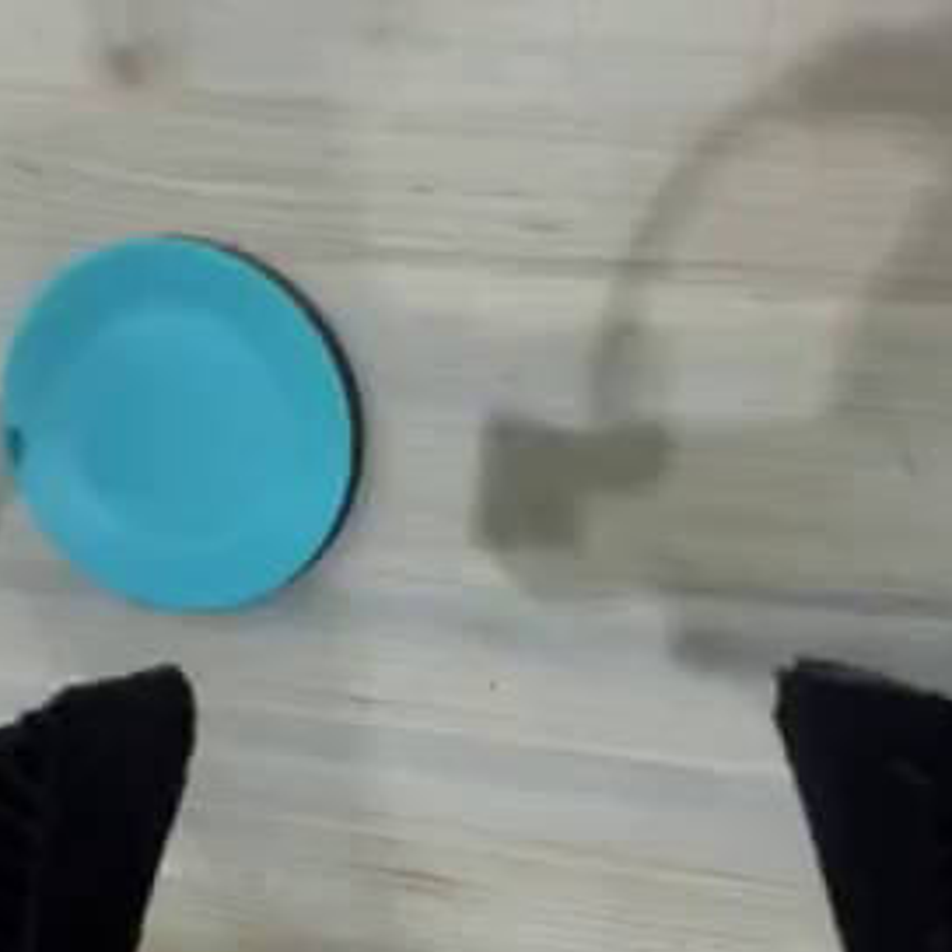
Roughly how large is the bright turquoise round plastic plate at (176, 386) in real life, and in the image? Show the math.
Physical span ≈ 11.3 cm
Opposite edges: (180, 239), (180, 607)
Apparent span = 607 - 239 = 368 px
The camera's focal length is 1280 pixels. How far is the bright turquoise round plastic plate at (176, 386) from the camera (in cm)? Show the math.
Distance from the camera = focal length × physical span / apparent span = 1280 × 11.3 / 368 = 39.3 cm
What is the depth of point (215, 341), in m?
0.38
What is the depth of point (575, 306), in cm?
36.3
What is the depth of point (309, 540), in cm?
39.3
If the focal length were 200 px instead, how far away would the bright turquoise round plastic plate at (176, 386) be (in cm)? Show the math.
Distance from the camera = focal length × physical span / apparent span = 200 × 11.3 / 368 = 6.1 cm
